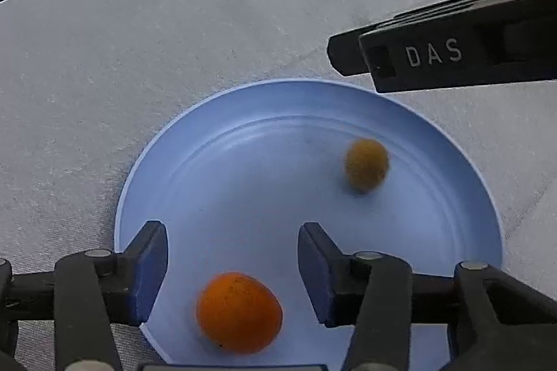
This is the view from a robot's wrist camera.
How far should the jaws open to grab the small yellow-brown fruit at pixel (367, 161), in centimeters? Around 2.6 cm, I'd say.
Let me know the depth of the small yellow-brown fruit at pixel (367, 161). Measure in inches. Somewhere near 10.4 in.
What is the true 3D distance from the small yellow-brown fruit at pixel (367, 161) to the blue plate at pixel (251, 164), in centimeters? I get 6.5 cm.
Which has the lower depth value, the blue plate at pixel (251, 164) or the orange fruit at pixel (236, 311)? That would be the orange fruit.
